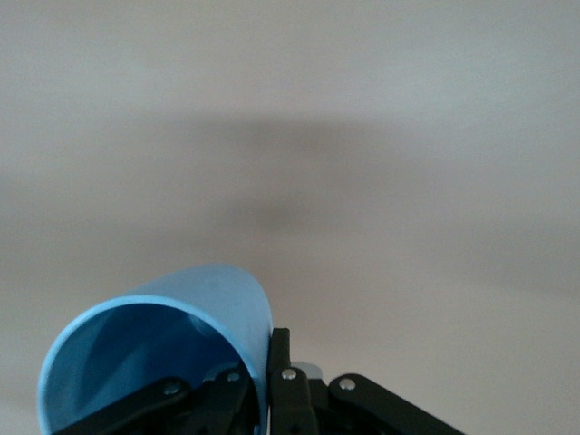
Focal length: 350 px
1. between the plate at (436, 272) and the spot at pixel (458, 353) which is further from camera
I can't see the plate here.
2. Can you measure the cup at (172, 340) to the spot at pixel (403, 295)?
~0.292 meters.
